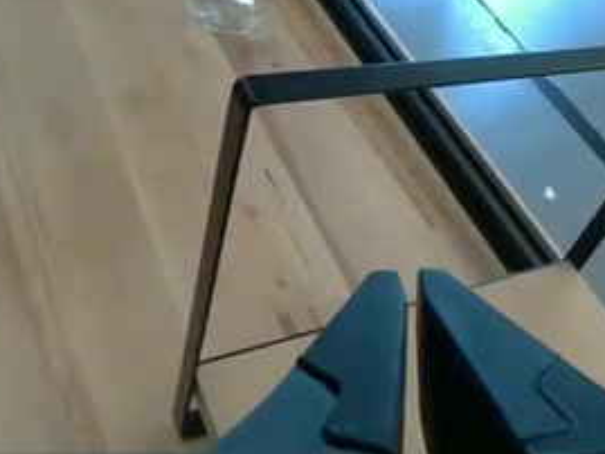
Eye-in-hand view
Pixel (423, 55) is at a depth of 207.4 centimeters.
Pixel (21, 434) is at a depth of 29.7 centimeters.
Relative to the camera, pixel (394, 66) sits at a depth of 20.2 centimeters.
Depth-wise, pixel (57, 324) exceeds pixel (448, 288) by 23.4 centimeters.
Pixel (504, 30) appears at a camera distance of 226.5 centimeters.
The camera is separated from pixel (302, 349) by 29.8 centimeters.
